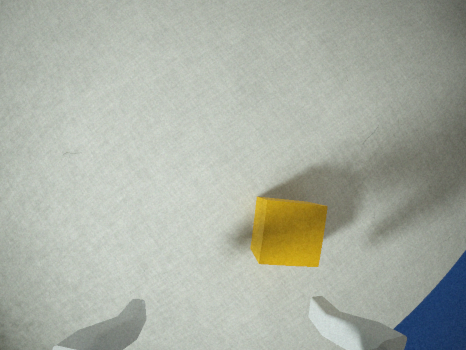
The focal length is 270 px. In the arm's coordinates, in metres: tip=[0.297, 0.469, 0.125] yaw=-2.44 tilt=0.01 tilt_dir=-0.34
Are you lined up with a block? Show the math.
Block: pixel (288, 232)
Spot straight below the gripper: (225, 280)
Error right in the picture ≈ 0.036 m
Error up in the picture ≈ 0.044 m
Picture right, in the arm's axes = (cos(yaw), sin(yaw)) = (cos(-2.44), sin(-2.44)) = (-0.764, -0.645)
Picture up, in the arm's axes = (-sin(yaw), cos(yaw)) = (0.645, -0.764)
Move = error right × picture right + error up × picture up = 0.036 × (-0.764, -0.645) + 0.044 × (0.645, -0.764) = (0.001, -0.057) m
New position = tip + move = (0.297, 0.469) + (0.001, -0.057) = (0.298, 0.412) m
Length of the move = √(0.001² + (-0.057)²) = 0.057 m
Lined up (within 0.02 m)? 0.057 ≥ 0.02, so no
